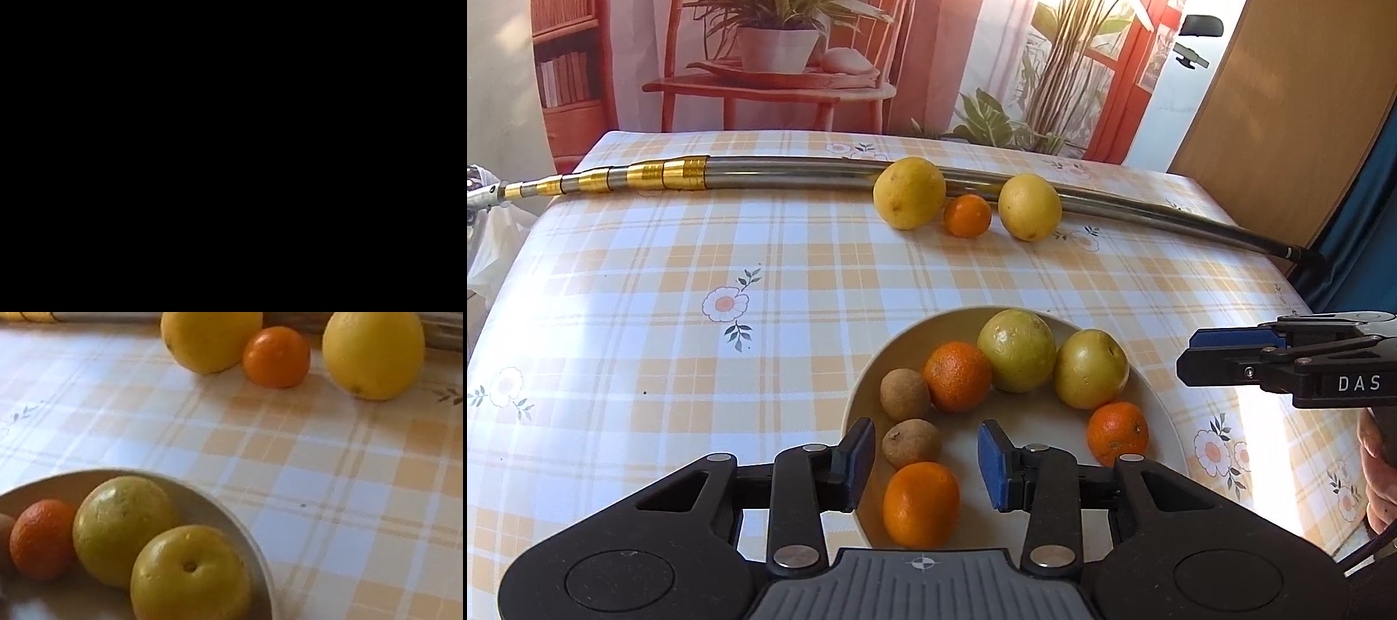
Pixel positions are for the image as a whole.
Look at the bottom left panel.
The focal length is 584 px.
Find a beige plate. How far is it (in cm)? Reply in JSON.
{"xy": [267, 598], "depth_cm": 20.5}
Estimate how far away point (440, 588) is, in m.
0.213
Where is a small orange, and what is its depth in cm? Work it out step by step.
Position in the image: (277, 356)
Opposite edges: (242, 358), (311, 358)
Size in pixels = 311 - 242 = 69 px
Actual size: about 3.9 cm
Distance = focal length * actual size / size in pixels = 584 * 3.9 / 69 = 33.0 cm
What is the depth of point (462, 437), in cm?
26.0
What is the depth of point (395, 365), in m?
0.266
